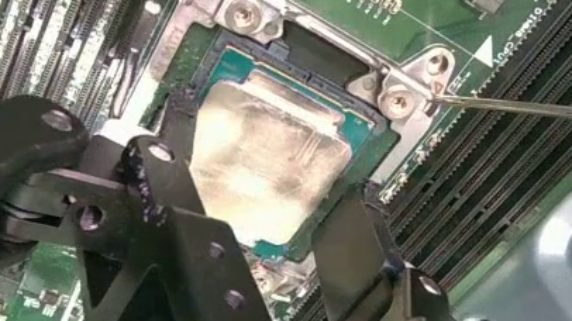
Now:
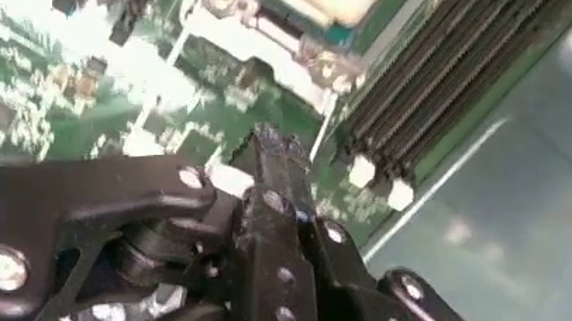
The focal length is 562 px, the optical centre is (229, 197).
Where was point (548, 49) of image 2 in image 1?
[521, 239]
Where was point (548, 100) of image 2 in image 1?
[521, 311]
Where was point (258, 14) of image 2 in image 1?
hidden
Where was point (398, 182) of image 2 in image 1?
out of view
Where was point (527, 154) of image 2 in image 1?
out of view
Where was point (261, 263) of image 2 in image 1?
on the gripper
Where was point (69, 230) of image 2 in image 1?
on the gripper
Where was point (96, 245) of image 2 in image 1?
on the gripper
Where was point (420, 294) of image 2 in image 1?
on the gripper
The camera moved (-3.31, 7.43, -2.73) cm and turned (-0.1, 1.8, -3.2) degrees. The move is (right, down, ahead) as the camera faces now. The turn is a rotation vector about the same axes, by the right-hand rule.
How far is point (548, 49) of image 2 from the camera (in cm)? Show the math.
Match in image 1: (521, 239)
Lens distortion: small
With the camera's turn undone = (521, 239) rotated by (0.1, -1.8, 3.2) degrees = (496, 253)
Parallax in y = 253 - 49 = 204 px
Pixels from centre = 253 - 197 = 56 px
Depth = (focal length * move down - pixels from centre * move ahead) / parallax = (562 * 7.43 - 56 * (-2.73)) / 204 = (4175.66 - (-152.88)) / 204 = 4328.54 / 204 = 21.2 cm
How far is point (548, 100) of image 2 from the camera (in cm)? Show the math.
Match in image 1: (521, 311)
Lens distortion: small
With the camera's turn undone = (521, 311) rotated by (0.1, -1.8, 3.2) degrees = (492, 324)
Parallax in y = 324 - 100 = 224 px
Pixels from centre = 324 - 197 = 127 px
Depth = (focal length * move down - pixels from centre * move ahead) / parallax = (562 * 7.43 - 127 * (-2.73)) / 224 = (4175.66 - (-346.71)) / 224 = 4522.37 / 224 = 20.2 cm
